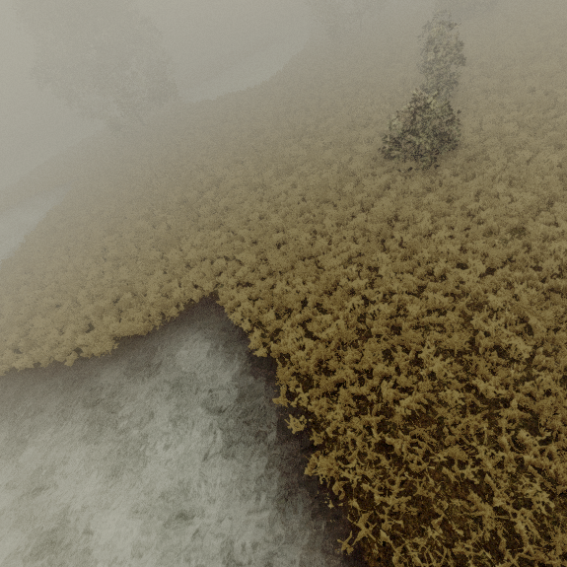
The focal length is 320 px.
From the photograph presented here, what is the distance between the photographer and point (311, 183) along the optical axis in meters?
15.7

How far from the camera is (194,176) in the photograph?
22.3 m

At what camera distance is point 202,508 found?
25.7 feet

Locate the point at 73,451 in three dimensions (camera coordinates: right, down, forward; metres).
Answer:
(-6.58, 5.22, 10.15)

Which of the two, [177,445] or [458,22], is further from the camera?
[458,22]

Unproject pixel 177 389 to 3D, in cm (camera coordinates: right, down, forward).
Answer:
(-343, 340, 1043)

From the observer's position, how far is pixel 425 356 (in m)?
8.03

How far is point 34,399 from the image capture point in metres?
12.3

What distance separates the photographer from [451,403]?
719 centimetres

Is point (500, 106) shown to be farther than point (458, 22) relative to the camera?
No

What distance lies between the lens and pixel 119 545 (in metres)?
7.93

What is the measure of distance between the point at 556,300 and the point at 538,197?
3964 millimetres

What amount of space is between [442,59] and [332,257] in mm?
12480

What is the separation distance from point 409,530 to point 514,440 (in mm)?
2761

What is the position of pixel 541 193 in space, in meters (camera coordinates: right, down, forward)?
(8.69, -3.04, 10.46)

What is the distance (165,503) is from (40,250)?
2059 cm

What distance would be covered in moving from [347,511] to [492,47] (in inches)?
1121

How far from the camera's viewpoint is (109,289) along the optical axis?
1519 centimetres

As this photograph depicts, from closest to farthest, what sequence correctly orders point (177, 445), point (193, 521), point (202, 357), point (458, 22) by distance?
point (193, 521), point (177, 445), point (202, 357), point (458, 22)

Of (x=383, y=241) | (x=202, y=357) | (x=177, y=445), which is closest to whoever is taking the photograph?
(x=177, y=445)

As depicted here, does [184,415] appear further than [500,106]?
No

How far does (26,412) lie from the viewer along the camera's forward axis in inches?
470
